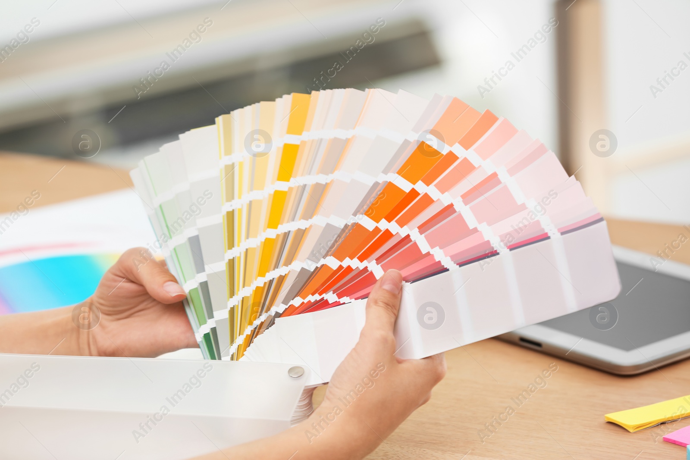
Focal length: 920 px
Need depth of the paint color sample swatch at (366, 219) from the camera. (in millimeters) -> 579 millimeters
